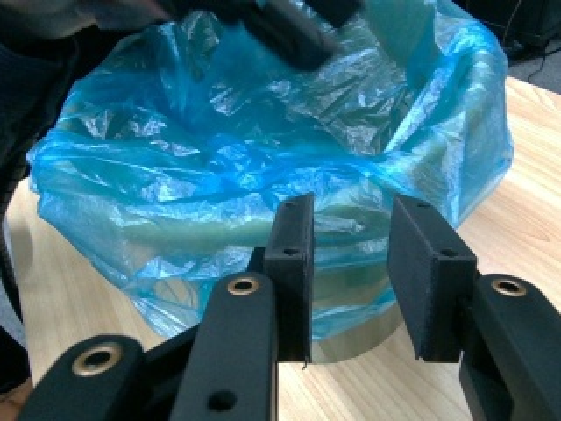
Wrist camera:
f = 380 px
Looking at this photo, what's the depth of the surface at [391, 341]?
11.1 inches

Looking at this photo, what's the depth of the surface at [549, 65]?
54.3 inches

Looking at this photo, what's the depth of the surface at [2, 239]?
17.4 inches

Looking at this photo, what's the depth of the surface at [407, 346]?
10.9 inches

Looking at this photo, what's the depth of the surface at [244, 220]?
6.0 inches

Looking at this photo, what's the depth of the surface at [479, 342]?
2.6 inches

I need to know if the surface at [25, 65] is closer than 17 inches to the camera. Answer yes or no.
yes

